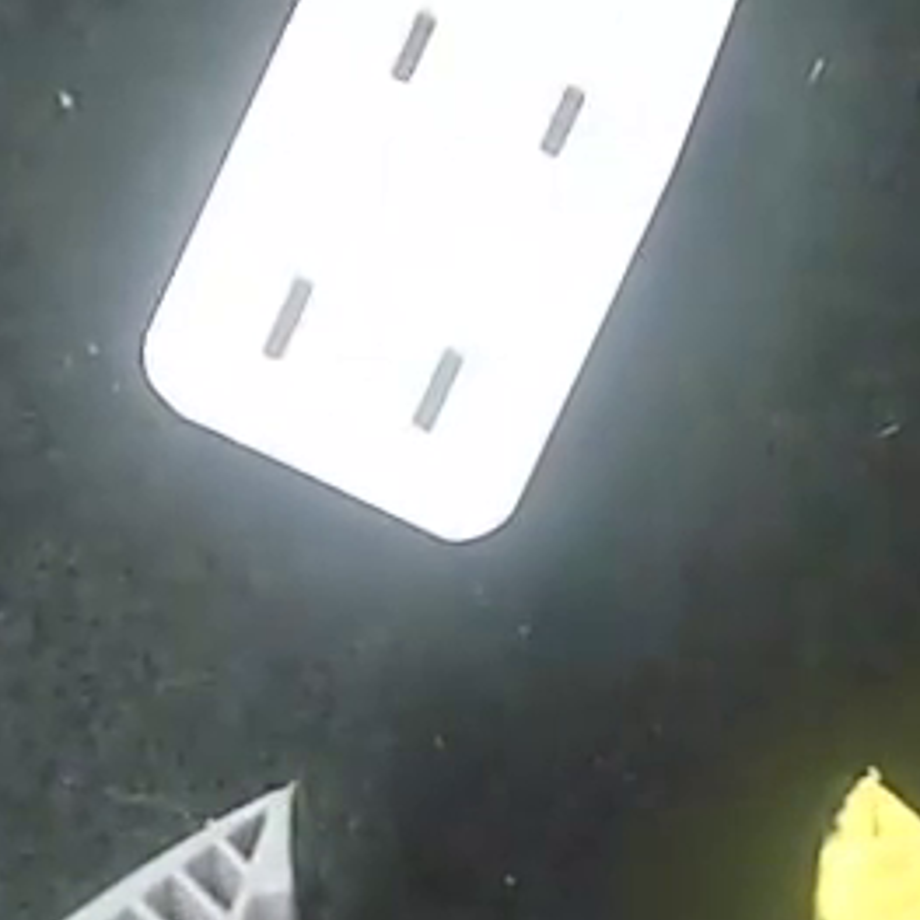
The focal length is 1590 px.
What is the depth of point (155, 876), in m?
0.113
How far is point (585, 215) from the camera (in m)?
0.112
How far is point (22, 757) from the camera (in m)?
0.136
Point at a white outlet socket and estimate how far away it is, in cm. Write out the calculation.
Pixel: (446, 222)
Edge pixels: (278, 47), (649, 221)
Size in the image = √((649 - 278)² + (221 - 47)²) = 410 px
Physical size ≈ 2.9 cm
Distance from the camera = focal length × physical size / size in the image = 1590 × 2.9 / 410 = 11.2 cm
